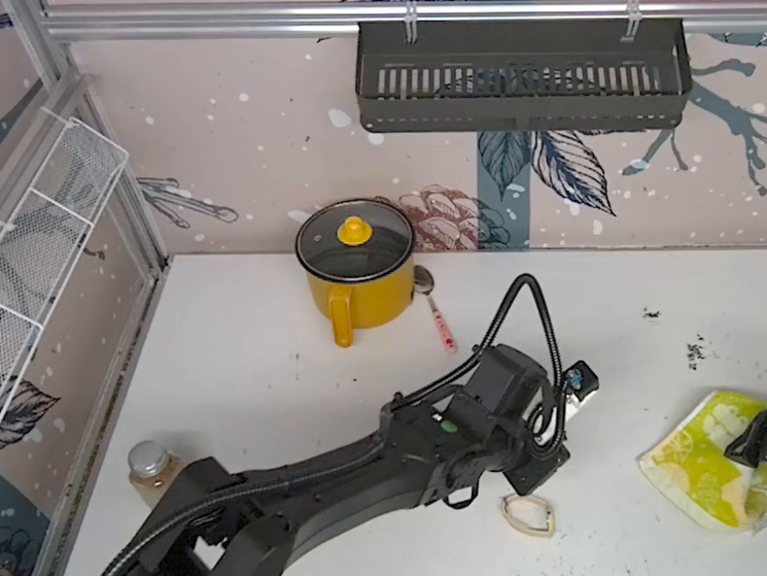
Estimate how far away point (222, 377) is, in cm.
108.4
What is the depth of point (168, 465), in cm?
88.3
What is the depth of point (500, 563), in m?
0.904
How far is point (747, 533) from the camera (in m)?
0.928
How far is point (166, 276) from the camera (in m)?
1.232
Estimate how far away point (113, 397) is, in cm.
112.1
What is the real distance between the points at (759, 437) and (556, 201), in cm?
52.8
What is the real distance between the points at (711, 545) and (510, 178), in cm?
60.6
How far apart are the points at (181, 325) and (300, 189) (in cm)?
28.1
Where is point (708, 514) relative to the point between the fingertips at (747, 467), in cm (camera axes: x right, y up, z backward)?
-4.6, -5.8, -0.4
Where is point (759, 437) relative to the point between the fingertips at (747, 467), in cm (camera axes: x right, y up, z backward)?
-1.7, 4.9, 7.9
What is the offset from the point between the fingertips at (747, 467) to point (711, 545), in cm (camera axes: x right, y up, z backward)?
-3.9, -9.9, -1.6
